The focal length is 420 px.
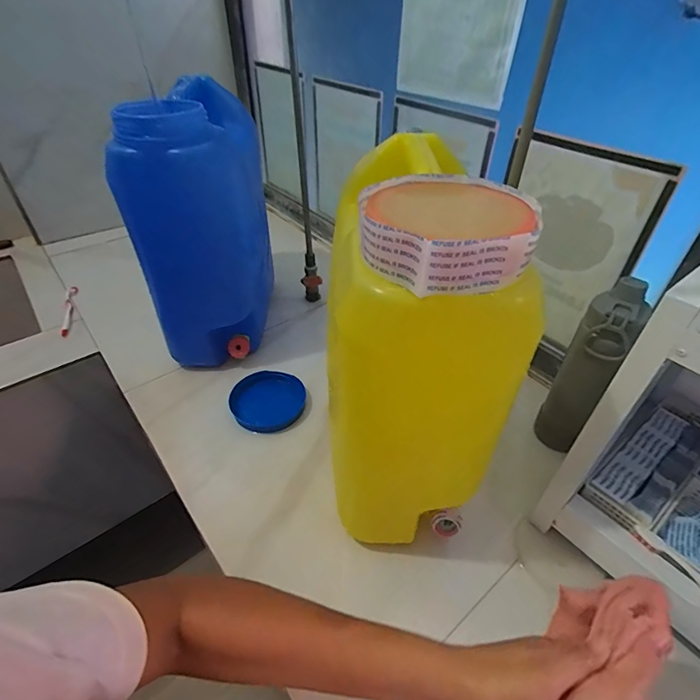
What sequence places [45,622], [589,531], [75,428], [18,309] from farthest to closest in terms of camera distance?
[18,309] → [75,428] → [589,531] → [45,622]

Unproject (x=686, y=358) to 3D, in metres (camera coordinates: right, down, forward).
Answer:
(0.272, 0.007, 0.338)

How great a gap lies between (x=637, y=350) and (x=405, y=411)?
210mm

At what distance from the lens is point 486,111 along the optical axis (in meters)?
0.677

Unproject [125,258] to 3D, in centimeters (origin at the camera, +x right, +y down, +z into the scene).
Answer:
(-62.6, -25.4, 116.7)

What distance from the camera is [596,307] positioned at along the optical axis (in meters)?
0.526

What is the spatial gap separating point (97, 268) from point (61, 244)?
0.315 feet

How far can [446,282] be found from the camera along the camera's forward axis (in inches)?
10.96

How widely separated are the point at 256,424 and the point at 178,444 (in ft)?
0.403

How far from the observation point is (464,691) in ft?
0.916

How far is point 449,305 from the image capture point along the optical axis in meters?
0.291

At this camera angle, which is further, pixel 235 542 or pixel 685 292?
pixel 235 542

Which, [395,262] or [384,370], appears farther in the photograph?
[384,370]

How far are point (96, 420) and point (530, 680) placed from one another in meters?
0.866

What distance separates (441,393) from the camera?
33.7cm

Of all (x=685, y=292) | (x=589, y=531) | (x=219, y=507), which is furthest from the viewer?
(x=219, y=507)

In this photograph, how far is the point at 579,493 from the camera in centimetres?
51.7

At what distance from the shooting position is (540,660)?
0.280 metres

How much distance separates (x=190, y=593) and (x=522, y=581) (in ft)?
1.280

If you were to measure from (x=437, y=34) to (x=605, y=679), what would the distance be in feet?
2.827

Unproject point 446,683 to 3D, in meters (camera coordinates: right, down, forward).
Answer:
(0.065, 0.226, 0.284)

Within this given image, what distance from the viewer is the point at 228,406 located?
686 millimetres

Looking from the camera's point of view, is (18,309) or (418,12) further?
(18,309)
